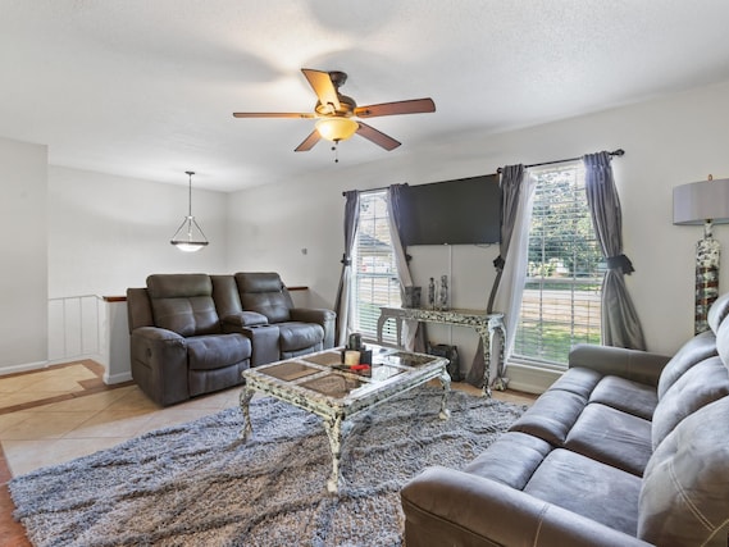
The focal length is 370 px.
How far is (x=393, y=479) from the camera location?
2.15 meters

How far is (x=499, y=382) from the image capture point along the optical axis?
375cm

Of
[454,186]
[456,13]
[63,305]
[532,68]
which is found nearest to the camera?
[456,13]

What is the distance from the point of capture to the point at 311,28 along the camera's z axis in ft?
6.95

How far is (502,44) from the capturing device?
2283 millimetres

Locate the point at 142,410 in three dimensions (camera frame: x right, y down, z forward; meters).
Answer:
(-1.90, 1.17, 3.17)

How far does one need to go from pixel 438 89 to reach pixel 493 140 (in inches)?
50.1

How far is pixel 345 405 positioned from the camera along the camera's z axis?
2020 millimetres

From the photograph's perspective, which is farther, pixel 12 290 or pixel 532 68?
pixel 12 290

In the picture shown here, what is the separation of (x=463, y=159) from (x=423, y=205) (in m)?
0.65

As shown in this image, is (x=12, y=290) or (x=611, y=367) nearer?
(x=611, y=367)

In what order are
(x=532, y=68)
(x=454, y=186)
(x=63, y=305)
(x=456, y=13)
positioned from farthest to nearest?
(x=63, y=305) > (x=454, y=186) > (x=532, y=68) > (x=456, y=13)

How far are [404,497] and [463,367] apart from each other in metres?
3.09

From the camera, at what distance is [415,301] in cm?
424

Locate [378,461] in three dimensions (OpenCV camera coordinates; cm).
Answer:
(9, 118, 233)

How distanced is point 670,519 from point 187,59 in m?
3.16

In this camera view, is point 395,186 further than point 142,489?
Yes

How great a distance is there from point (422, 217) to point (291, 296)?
7.75 ft

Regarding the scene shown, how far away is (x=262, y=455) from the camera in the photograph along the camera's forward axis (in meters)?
2.40

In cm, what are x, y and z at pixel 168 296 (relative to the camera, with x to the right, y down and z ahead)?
(-209, 25, 395)

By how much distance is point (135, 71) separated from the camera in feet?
8.47

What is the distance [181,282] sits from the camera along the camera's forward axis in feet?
13.4

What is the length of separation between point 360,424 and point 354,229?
277cm
